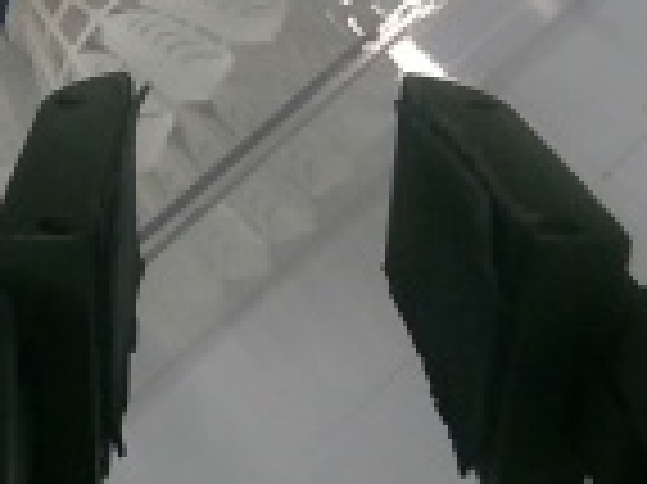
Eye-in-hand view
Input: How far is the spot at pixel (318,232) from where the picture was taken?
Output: 19.7 cm
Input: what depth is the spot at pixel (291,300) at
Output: 19.4 cm
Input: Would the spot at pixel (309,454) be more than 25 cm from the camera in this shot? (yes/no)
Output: no
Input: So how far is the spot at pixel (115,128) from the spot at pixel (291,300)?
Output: 10.2 cm
